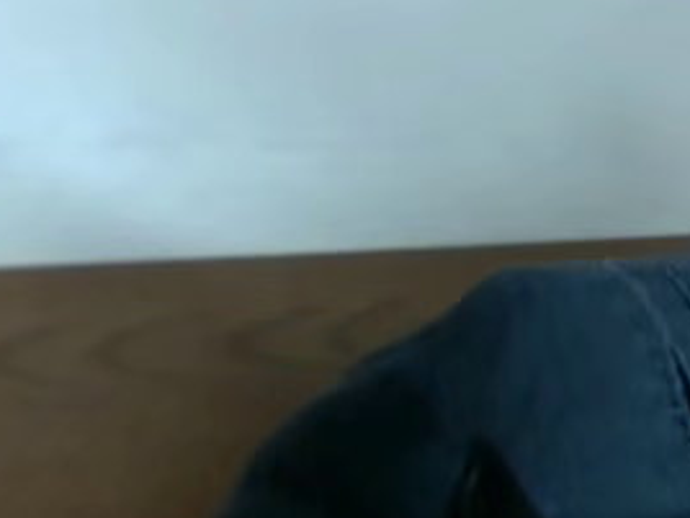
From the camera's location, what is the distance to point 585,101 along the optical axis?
0.761 meters

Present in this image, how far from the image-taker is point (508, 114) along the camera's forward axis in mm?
758

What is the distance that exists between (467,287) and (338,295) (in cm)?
13.3

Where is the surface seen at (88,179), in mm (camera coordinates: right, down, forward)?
(-215, -69, 731)

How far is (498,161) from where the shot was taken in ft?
2.619

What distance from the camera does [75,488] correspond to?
0.659 m

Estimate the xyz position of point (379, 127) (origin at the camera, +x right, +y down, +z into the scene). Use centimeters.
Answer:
(3.2, -11.8, 74.3)

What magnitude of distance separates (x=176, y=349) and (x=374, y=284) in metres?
0.200

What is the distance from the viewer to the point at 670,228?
92.8 centimetres

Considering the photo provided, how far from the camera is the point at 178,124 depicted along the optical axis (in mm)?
704

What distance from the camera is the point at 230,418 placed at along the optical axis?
71.3 centimetres

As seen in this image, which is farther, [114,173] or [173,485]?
[114,173]

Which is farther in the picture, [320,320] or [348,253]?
[348,253]

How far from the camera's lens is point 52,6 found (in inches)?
23.92

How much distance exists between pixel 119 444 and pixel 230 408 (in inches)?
3.53

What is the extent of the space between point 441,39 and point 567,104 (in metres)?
0.154

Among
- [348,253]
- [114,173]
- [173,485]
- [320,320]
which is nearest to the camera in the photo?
[173,485]

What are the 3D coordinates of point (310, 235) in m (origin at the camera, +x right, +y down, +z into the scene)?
(-0.032, -0.024, 0.830)

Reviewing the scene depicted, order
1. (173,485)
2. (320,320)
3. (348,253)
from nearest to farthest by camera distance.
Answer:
(173,485)
(320,320)
(348,253)

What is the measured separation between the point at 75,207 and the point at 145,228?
0.064m

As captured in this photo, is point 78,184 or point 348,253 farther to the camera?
point 348,253

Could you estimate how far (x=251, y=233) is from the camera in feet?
2.668

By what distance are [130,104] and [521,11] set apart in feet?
1.077
